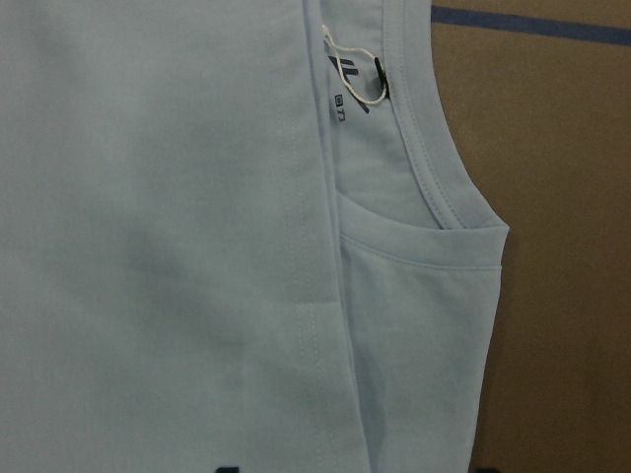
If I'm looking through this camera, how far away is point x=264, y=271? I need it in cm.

Approx. 21.2 centimeters.

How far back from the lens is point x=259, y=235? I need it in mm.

Approx. 216 millimeters.

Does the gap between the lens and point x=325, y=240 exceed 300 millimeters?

No.

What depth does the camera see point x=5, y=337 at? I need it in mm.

Approx. 207 millimeters.

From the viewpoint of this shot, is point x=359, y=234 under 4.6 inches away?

No.

